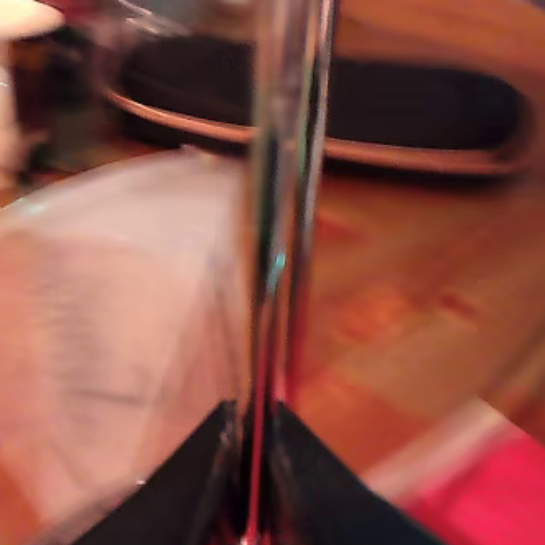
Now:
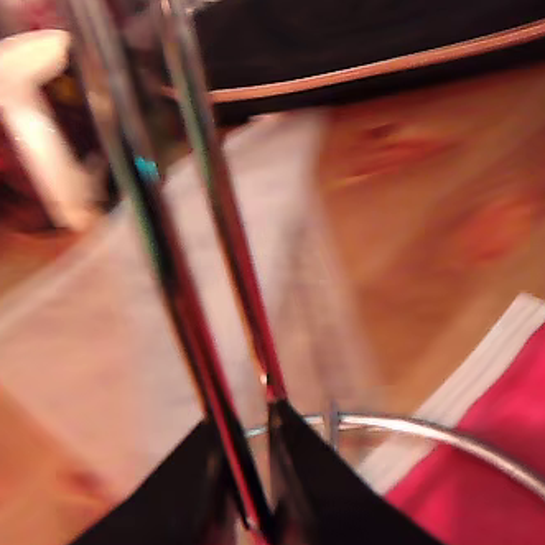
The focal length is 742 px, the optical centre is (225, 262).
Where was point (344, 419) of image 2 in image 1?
hidden
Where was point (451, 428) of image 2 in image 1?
hidden
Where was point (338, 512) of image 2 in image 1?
on the gripper
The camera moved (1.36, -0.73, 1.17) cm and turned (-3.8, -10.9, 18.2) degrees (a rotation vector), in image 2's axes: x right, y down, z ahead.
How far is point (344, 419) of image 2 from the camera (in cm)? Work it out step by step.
Match in image 1: hidden, so can't triangulate
Estimated depth ≈ 22.1 cm
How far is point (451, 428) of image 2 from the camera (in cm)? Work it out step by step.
Match in image 1: hidden, so can't triangulate
Estimated depth ≈ 20.8 cm
